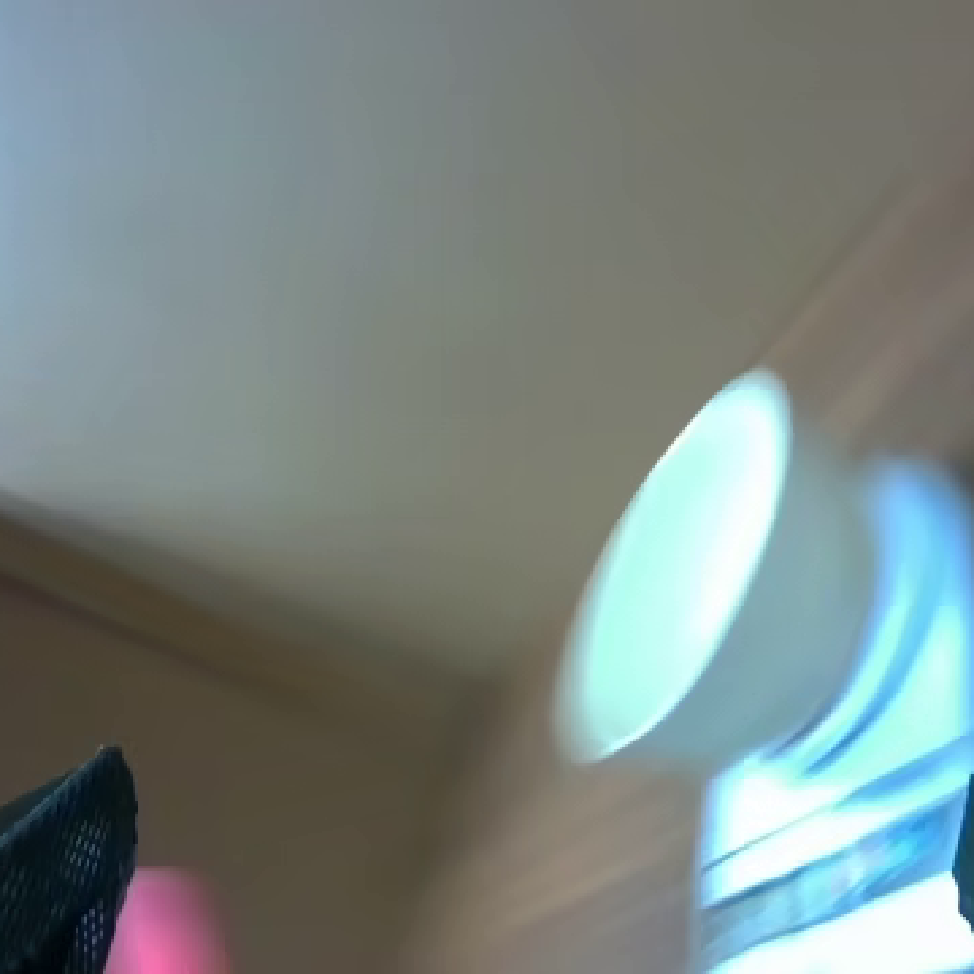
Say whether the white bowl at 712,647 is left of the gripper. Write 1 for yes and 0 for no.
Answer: 0
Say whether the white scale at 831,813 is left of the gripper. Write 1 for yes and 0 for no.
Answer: 0
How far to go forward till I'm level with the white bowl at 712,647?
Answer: About 17.2 centimeters
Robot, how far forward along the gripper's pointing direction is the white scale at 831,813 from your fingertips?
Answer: About 17.7 centimeters
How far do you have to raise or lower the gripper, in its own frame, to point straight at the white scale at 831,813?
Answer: 17.8 centimeters down
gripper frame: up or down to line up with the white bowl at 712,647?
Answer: Down
